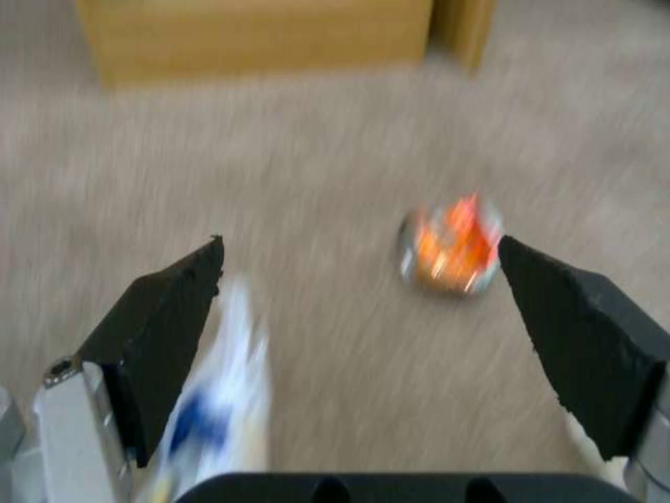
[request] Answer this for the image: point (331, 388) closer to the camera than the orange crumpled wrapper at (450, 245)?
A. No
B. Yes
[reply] B
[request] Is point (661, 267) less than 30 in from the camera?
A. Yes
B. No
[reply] A
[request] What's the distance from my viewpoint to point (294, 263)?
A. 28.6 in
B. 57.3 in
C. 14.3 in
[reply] C
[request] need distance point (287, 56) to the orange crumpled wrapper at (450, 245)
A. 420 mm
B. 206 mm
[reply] A
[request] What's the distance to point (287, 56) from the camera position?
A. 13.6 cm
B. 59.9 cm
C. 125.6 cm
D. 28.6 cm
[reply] B
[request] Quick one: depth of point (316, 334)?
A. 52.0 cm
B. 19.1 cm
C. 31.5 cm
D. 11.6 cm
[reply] C
